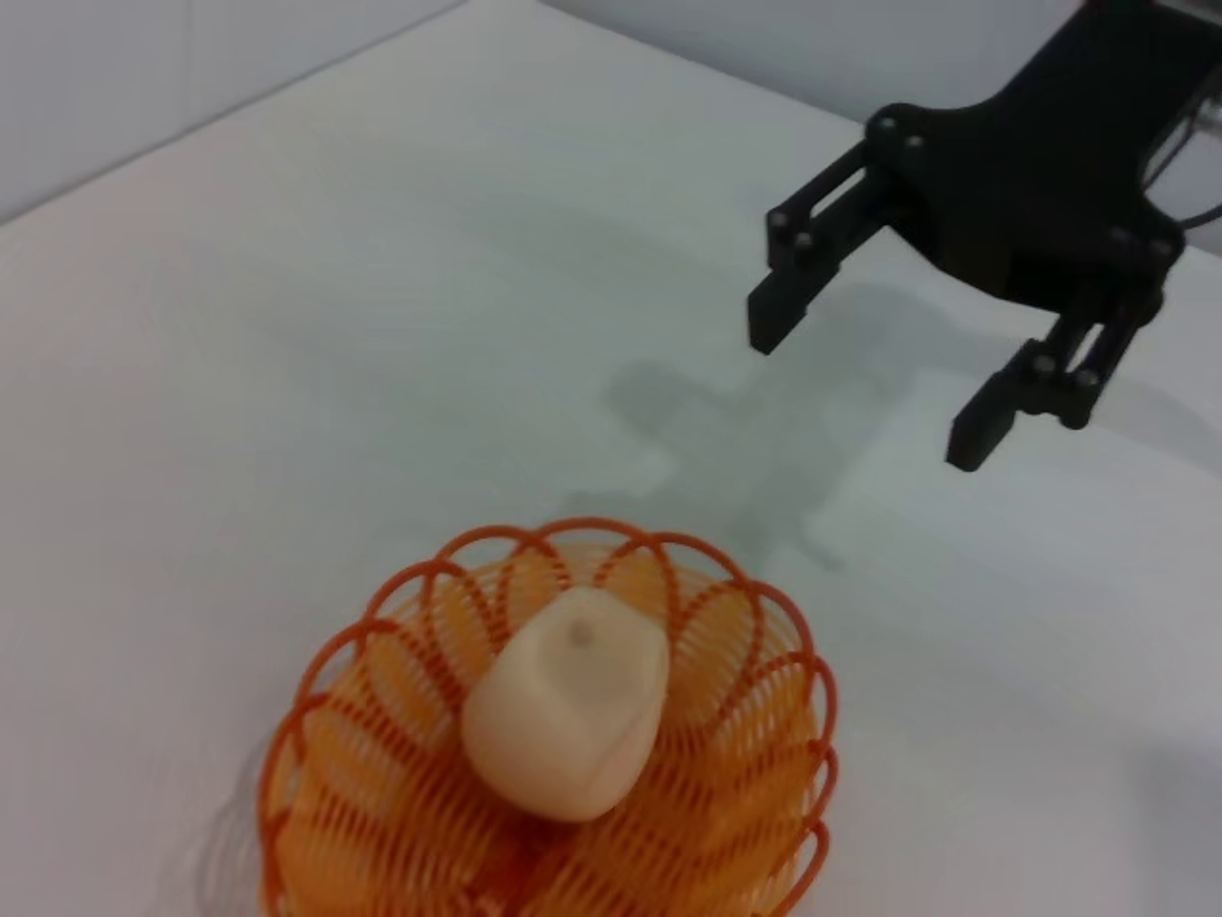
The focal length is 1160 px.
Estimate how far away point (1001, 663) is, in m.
0.433
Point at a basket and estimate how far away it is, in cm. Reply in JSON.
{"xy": [365, 801], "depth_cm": 30.3}
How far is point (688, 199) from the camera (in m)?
0.679
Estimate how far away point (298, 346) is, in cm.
48.3
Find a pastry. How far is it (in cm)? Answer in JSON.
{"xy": [568, 700], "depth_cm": 30.8}
